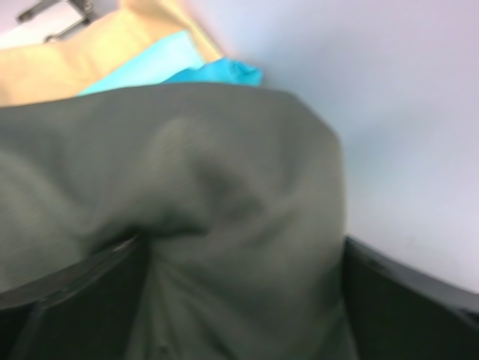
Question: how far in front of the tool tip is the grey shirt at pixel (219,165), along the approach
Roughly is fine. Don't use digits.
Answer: one centimetre

